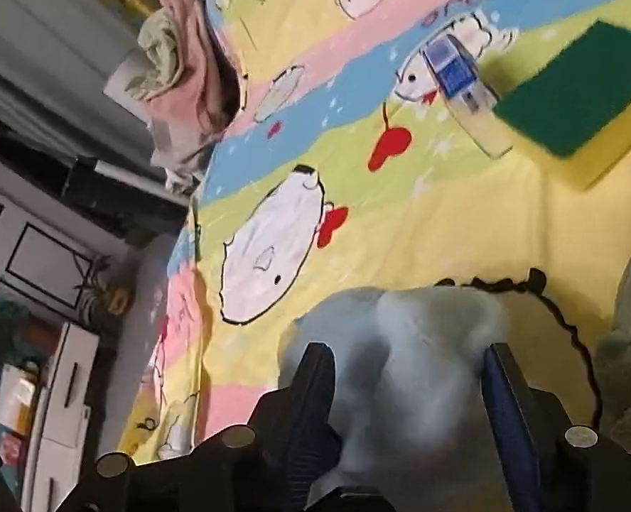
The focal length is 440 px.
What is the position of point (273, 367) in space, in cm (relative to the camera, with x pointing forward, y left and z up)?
(30.8, 3.2, -7.9)

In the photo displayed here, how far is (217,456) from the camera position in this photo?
0.249 ft

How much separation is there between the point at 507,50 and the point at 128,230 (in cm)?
254.3

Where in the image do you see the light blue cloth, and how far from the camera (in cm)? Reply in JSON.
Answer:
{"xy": [411, 360], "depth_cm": 12.1}

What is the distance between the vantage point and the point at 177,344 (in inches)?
17.45

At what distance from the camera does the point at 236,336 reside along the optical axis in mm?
365

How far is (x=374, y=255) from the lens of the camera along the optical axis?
276mm

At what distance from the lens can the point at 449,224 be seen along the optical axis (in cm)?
23.5

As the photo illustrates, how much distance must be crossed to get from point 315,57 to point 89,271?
221.3 cm

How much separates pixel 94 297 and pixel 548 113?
8.100 feet

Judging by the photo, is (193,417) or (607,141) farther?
(193,417)

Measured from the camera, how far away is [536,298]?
0.17 m

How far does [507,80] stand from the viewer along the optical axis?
254 millimetres

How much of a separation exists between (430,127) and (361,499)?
0.27 metres

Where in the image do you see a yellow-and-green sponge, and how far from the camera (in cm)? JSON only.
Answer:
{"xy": [596, 97], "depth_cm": 15.8}

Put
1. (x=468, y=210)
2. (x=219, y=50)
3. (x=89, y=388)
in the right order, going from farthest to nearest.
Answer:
1. (x=89, y=388)
2. (x=219, y=50)
3. (x=468, y=210)

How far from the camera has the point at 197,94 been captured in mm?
702

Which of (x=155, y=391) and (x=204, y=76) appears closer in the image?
(x=155, y=391)

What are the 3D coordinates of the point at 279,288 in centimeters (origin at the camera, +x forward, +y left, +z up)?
(35.0, 2.9, -2.6)

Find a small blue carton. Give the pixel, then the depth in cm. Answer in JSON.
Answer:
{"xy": [461, 76], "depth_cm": 20.6}
